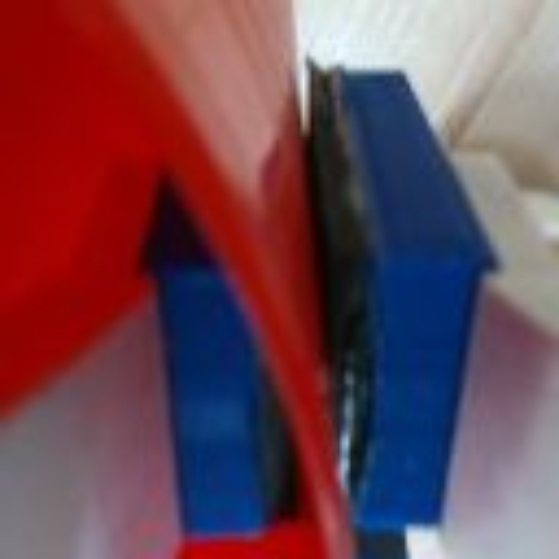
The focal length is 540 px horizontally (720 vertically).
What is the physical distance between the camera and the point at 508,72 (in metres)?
0.246

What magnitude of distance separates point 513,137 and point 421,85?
5.1 centimetres

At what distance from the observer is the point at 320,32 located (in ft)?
0.781

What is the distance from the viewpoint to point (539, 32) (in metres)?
0.238

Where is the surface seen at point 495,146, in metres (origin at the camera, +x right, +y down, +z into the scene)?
(0.104, -0.048, 0.262)

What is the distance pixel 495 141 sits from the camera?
261mm

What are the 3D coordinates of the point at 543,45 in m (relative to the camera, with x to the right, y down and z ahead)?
(0.117, -0.077, 0.241)

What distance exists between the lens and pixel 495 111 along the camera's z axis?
255 mm

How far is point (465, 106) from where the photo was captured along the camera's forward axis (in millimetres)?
253

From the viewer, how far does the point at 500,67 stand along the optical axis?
24.5 centimetres

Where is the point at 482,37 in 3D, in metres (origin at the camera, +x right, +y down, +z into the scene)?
(0.089, -0.079, 0.239)

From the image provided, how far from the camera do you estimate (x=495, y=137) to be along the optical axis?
0.260 metres

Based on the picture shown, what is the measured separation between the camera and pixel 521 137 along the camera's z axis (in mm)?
260
